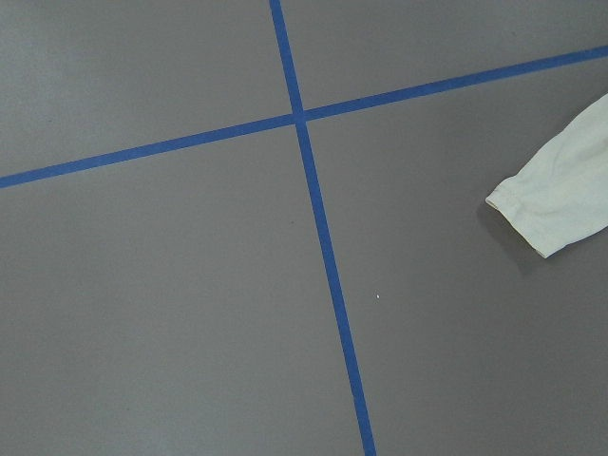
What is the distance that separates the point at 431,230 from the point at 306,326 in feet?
0.46

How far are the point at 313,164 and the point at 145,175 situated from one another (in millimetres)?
152

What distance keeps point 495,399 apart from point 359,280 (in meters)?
0.16

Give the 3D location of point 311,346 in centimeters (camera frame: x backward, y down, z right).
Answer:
(-38.9, 10.2, 0.6)

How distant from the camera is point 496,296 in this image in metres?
0.39

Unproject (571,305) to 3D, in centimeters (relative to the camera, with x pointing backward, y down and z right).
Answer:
(-38.4, 6.5, 23.3)

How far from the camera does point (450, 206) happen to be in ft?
1.28

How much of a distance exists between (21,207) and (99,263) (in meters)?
0.09

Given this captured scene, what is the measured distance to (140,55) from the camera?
40.4cm

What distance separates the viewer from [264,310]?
391mm

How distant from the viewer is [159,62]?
40.3 cm

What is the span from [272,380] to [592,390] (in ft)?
0.91

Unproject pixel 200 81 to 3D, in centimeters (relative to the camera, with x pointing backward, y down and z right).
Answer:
(-40.1, -13.6, -9.4)

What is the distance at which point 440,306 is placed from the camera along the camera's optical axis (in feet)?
1.27

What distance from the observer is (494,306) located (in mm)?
386

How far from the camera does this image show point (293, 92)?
1.309ft

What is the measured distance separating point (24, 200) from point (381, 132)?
12.97 inches

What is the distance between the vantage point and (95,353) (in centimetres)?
39.3
